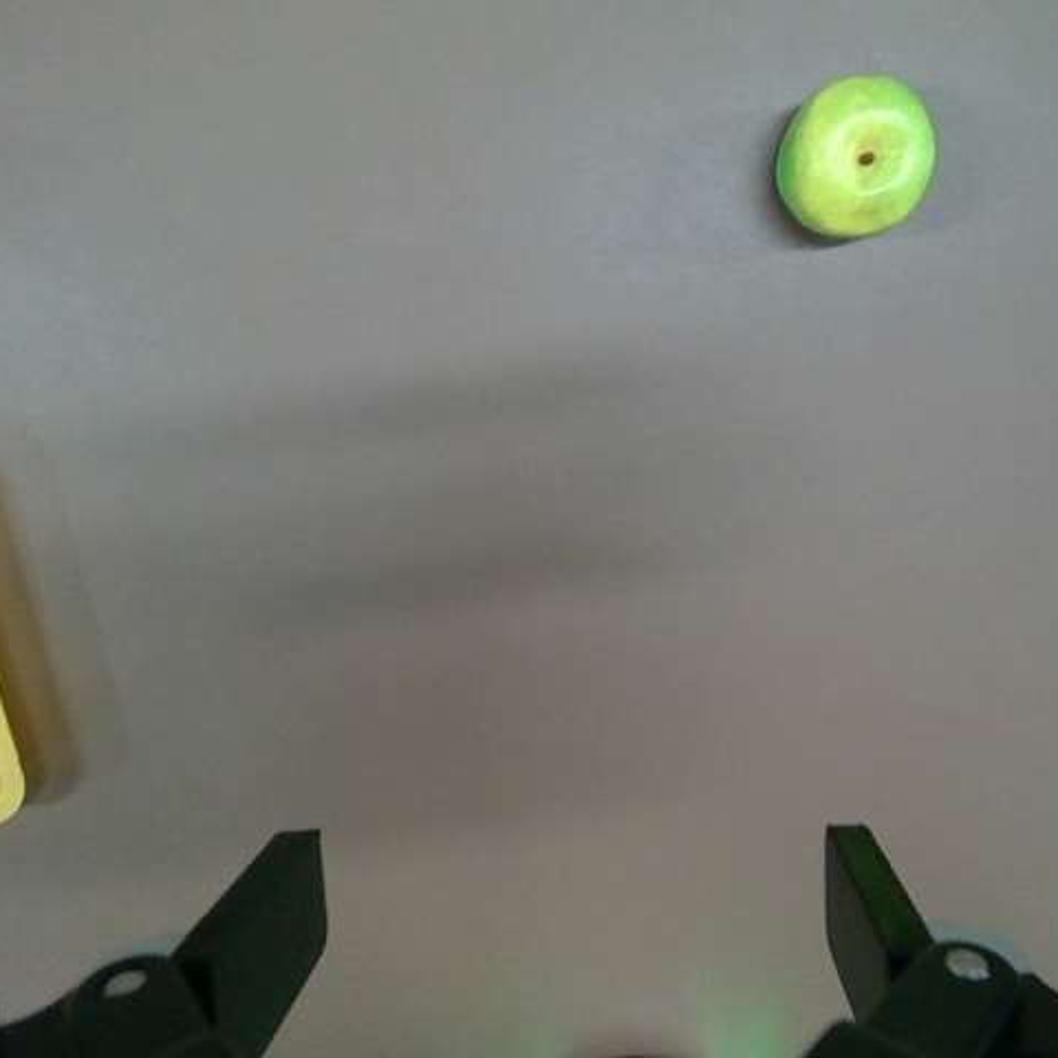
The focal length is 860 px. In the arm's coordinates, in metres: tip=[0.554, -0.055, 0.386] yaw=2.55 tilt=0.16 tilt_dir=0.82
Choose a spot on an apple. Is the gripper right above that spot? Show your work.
Apple: at (858, 155)
Spot straight below the gripper: (622, 459)
Offset right in the picture: about 0.124 m
Offset up in the picture: about 0.169 m
Picture right, in the arm's axes = (cos(yaw), sin(yaw)) = (cos(2.55), sin(2.55)) = (-0.830, 0.558)
Picture up, in the arm's axes = (-sin(yaw), cos(yaw)) = (-0.558, -0.830)
Move = offset right * picture right + offset up * picture up = 0.124 * (-0.830, 0.558) + 0.169 * (-0.558, -0.830) = (-0.197, -0.071) m
Goal = tip + move = (0.554, -0.055) + (-0.197, -0.071) = (0.357, -0.126) m
Distance to move = sqrt((-0.197)^2 + (-0.071)^2) = 0.209 m
Lined up (within 0.02 m)? 0.209 >= 0.02, so no
